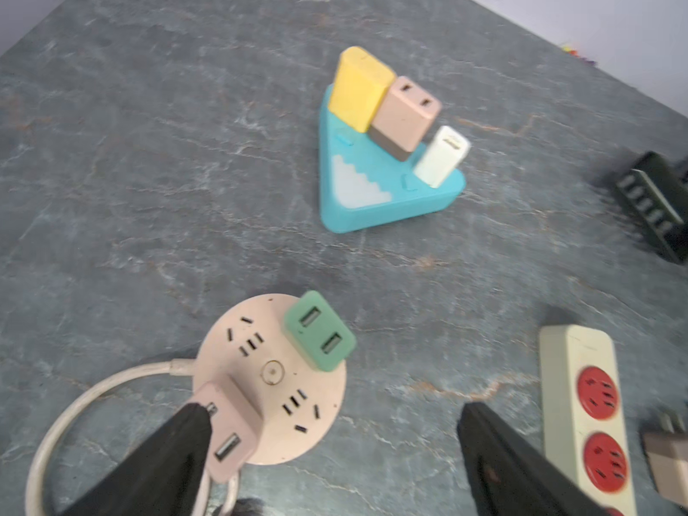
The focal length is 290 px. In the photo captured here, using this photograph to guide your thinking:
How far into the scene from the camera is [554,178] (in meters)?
0.332

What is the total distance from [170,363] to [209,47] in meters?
0.284

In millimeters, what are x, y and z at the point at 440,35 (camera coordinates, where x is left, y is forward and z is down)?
(-117, 359, -256)

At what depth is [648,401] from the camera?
281 millimetres

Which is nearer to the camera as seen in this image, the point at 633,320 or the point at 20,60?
the point at 20,60

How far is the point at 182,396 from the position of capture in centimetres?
20.2

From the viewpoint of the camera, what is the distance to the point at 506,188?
1.031 feet

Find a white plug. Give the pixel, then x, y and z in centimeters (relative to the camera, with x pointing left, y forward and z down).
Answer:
[439,156], at (-7.3, 22.8, -7.3)

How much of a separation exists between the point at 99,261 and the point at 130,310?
4.5 cm

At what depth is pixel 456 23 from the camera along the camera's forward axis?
371 mm

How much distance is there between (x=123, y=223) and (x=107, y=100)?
0.115 m

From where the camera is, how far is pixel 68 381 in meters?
0.189

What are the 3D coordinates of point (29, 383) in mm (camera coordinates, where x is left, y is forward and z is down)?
(212, 184, 79)

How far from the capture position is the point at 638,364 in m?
0.290

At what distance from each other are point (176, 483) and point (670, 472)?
1.203 ft

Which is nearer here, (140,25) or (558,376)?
(558,376)

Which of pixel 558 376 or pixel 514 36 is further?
pixel 514 36

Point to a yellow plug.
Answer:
[360,89]

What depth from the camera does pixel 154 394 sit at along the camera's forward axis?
19.8 cm

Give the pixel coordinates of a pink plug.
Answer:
[228, 428]

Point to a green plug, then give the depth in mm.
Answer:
(318,331), 161 mm

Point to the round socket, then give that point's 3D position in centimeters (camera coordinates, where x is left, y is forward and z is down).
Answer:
(266, 388), at (5.1, 19.0, 8.1)
